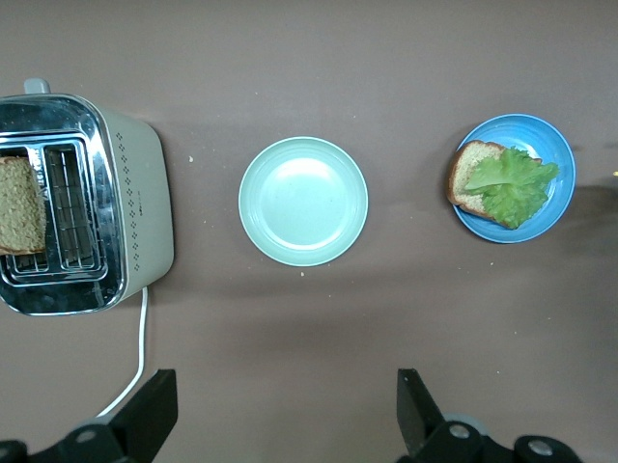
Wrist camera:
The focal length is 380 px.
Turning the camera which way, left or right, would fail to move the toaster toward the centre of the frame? Right
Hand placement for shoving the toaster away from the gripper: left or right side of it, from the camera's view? Right
